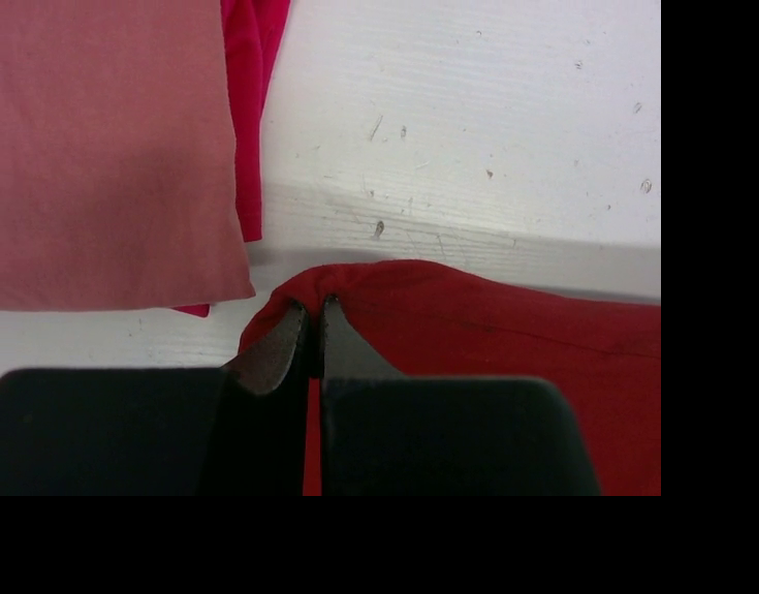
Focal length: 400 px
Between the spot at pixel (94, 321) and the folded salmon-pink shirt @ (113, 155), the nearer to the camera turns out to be the folded salmon-pink shirt @ (113, 155).
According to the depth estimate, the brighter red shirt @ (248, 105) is 192 mm from the camera.
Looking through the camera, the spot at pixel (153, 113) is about 145 mm away.
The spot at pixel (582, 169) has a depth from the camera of 232 mm.
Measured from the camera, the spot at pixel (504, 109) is 226 mm away.
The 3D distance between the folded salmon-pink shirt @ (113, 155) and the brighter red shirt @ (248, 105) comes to 69 mm.
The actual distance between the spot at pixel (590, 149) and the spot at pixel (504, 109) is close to 58 mm.
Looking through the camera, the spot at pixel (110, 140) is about 146 mm away.
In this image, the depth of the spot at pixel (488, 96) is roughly 224 mm.
